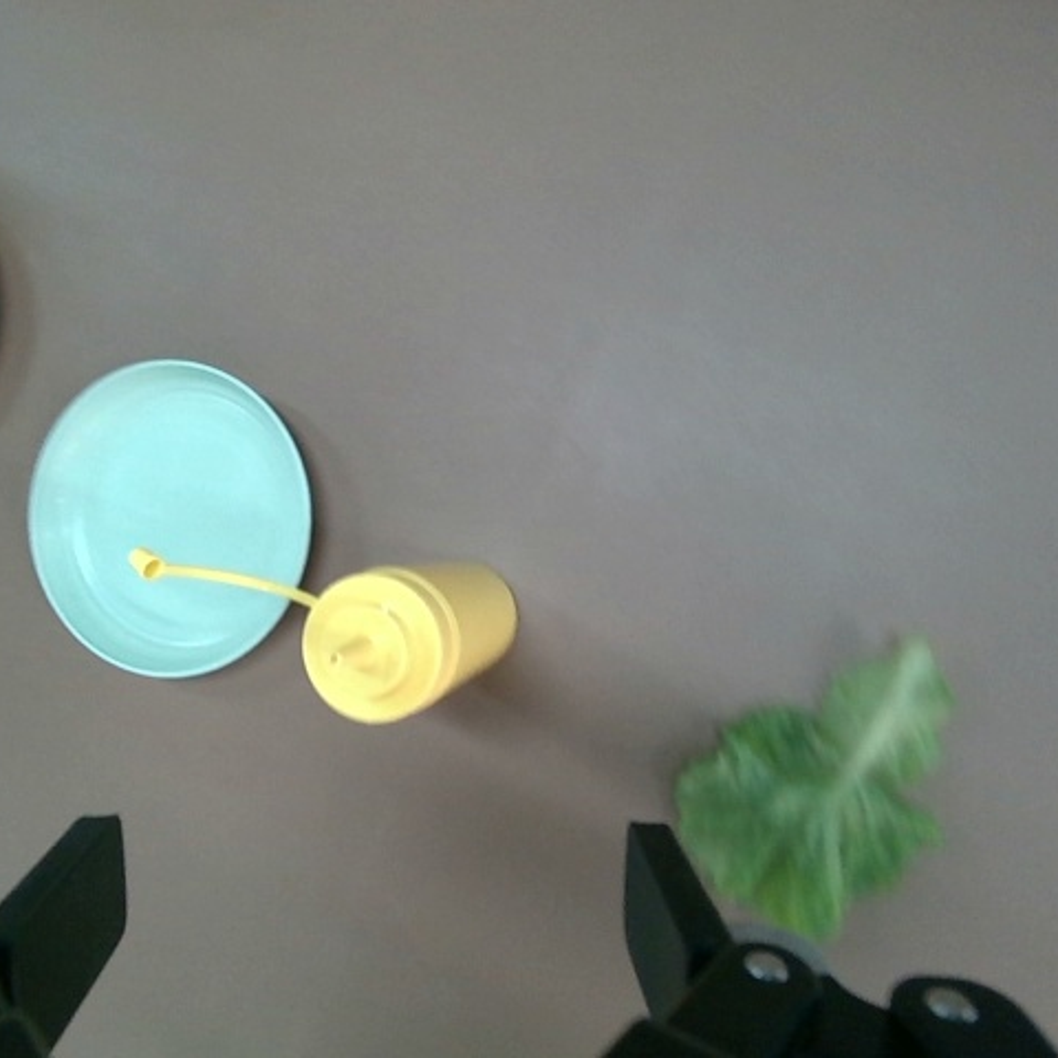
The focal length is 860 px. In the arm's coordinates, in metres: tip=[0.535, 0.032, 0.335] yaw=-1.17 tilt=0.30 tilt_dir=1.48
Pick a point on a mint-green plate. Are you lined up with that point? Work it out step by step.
Mint-green plate: at (173, 461)
Spot straight below the gripper: (572, 650)
Error right in the picture ~ -0.253 m
Error up in the picture ~ 0.117 m
Picture right, in the arm's axes = (cos(yaw), sin(yaw)) = (cos(-1.17), sin(-1.17)) = (0.390, -0.921)
Picture up, in the arm's axes = (-sin(yaw), cos(yaw)) = (0.921, 0.390)
Move = error right * picture right + error up * picture up = -0.253 * (0.390, -0.921) + 0.117 * (0.921, 0.390) = (0.009, 0.279) m
New position = tip + move = (0.535, 0.032) + (0.009, 0.279) = (0.544, 0.311) m
Distance to move = sqrt(0.009**2 + 0.279**2) = 0.279 m
Lined up (within 0.02 m)? 0.279 >= 0.02, so no
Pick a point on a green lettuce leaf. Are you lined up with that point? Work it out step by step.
Green lettuce leaf: at (799, 825)
Spot straight below the gripper: (572, 650)
Error right in the picture ~ 0.118 m
Error up in the picture ~ -0.087 m
Picture right, in the arm's axes = (cos(yaw), sin(yaw)) = (cos(-1.17), sin(-1.17)) = (0.390, -0.921)
Picture up, in the arm's axes = (-sin(yaw), cos(yaw)) = (0.921, 0.390)
Move = error right * picture right + error up * picture up = 0.118 * (0.390, -0.921) + (-0.087) * (0.921, 0.390) = (-0.034, -0.143) m
New position = tip + move = (0.535, 0.032) + (-0.034, -0.143) = (0.501, -0.111) m
Distance to move = sqrt((-0.034)**2 + (-0.143)**2) = 0.147 m
Lined up (within 0.02 m)? 0.147 >= 0.02, so no
